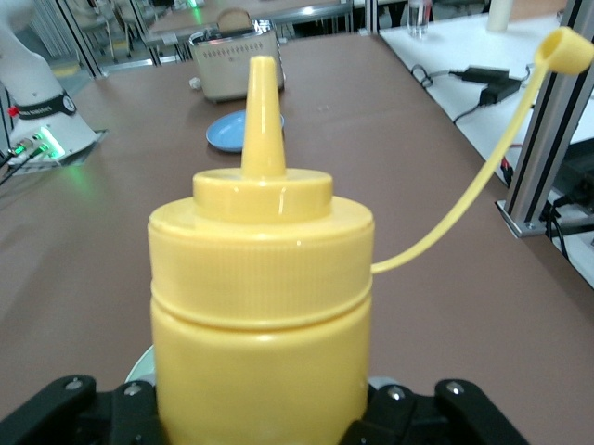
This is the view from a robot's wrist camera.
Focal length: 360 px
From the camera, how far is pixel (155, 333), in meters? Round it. 0.09 meters
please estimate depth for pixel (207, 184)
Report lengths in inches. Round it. 3 inches
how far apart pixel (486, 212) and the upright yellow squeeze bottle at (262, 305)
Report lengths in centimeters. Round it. 61 centimeters
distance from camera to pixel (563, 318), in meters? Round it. 0.44 meters
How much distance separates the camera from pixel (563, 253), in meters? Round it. 0.51 meters
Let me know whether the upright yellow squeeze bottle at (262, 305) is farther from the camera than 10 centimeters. No
